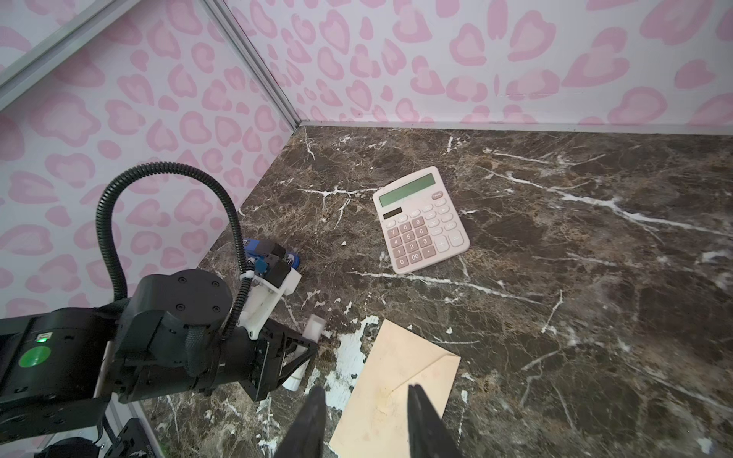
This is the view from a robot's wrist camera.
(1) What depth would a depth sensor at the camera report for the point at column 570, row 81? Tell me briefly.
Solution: Looks like 15.3 inches.
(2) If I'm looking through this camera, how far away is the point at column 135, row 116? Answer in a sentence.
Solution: I'd say 21.6 inches.
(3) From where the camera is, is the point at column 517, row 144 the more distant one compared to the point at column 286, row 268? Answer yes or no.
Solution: yes
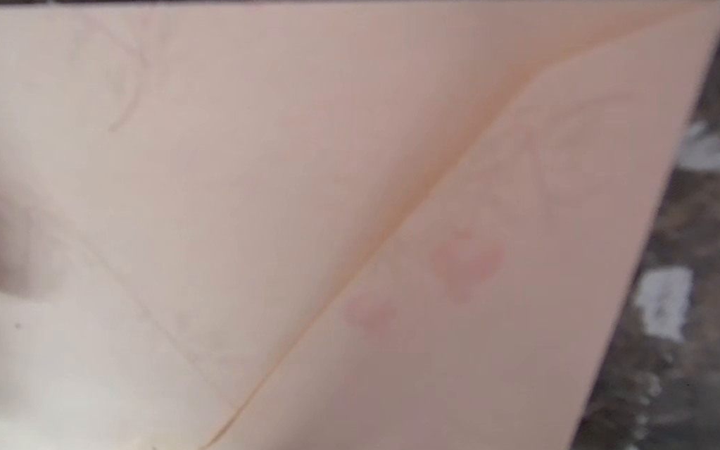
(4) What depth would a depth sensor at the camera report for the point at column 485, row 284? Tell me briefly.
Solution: Looks like 2.7 inches.
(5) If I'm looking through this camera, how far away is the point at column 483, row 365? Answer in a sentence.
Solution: I'd say 2.9 inches.
